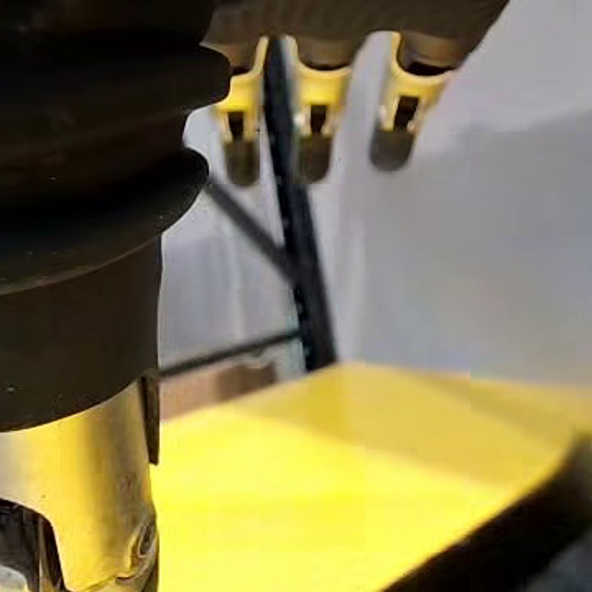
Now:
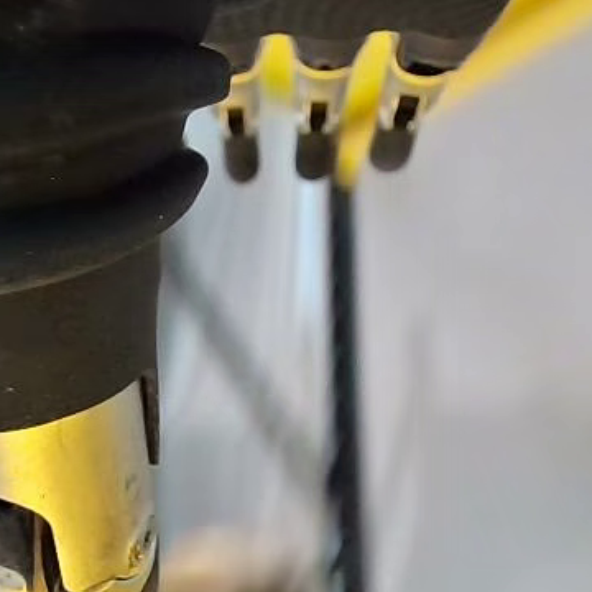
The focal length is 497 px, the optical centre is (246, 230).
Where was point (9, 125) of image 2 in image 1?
on the gripper
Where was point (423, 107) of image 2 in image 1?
on the gripper
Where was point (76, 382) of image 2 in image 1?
on the gripper
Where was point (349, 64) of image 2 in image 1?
on the gripper
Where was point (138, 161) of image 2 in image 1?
on the gripper
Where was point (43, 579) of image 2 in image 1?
on the gripper
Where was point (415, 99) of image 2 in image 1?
on the gripper
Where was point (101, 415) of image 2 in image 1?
on the gripper
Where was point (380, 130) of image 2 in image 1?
on the gripper
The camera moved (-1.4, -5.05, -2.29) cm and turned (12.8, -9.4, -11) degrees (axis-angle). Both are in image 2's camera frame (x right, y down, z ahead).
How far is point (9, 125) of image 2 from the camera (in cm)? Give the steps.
In image 1: it moves with the camera, so can't triangulate
Estimated depth ≈ 4.6 cm
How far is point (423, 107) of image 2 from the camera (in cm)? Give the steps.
In image 1: it moves with the camera, so can't triangulate
Estimated depth ≈ 14.0 cm
